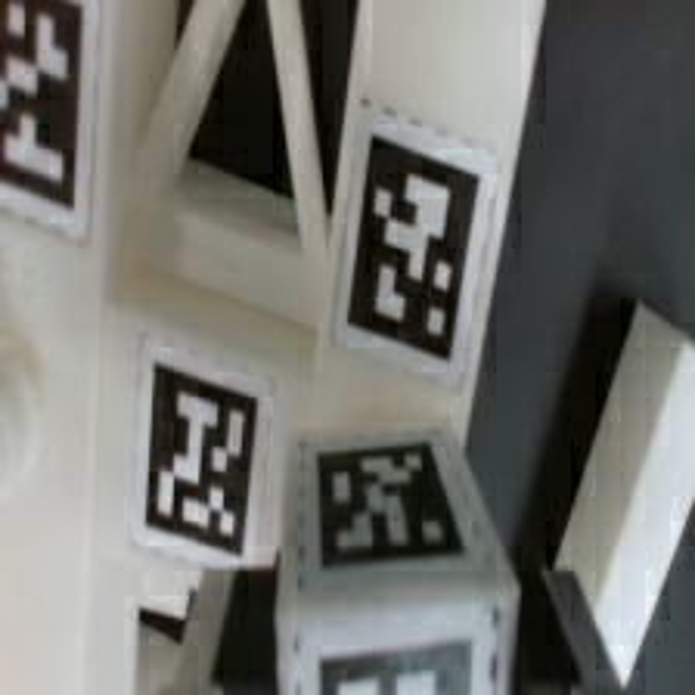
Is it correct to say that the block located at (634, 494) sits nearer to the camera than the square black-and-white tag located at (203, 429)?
No.

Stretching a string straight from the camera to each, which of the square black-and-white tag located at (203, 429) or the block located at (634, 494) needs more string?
The block.

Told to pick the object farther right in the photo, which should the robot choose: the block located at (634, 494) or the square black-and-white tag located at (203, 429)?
The block.

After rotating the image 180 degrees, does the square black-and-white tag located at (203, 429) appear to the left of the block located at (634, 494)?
No.

